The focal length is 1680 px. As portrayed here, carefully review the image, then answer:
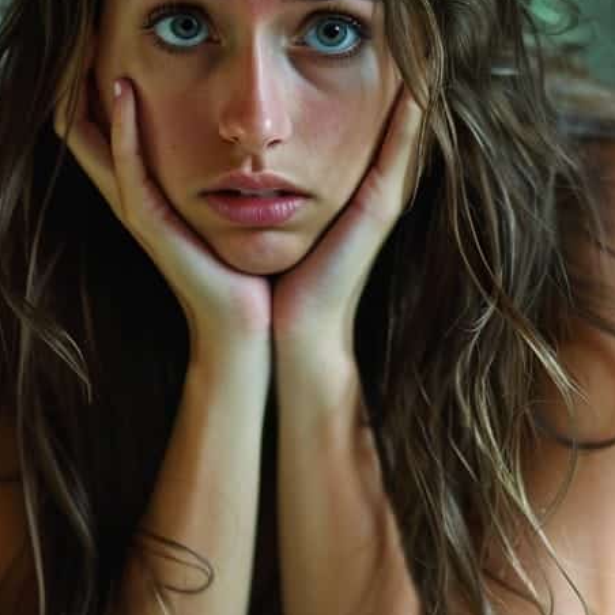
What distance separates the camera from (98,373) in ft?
3.38

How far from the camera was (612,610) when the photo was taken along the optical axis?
0.99 meters

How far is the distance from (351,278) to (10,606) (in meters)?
0.28

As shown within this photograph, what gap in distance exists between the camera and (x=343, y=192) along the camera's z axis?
96 cm

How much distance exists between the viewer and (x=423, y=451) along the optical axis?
986 mm

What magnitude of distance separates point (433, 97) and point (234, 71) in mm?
114

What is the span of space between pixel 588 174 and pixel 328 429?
246 millimetres

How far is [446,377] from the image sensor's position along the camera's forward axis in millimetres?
987

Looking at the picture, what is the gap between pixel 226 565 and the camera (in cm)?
94

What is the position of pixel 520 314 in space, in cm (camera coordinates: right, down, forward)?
(12, 0, 97)

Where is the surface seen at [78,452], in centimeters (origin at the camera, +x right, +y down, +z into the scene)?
(-14, 9, 100)

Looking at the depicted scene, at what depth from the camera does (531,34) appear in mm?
1035

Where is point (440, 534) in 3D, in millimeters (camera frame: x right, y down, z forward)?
(76, 130, 966)

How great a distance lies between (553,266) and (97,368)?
28cm

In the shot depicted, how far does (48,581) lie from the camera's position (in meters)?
0.97

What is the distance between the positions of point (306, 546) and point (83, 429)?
162mm

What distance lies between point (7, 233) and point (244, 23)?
0.66ft

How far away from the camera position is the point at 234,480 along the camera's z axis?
0.95 m
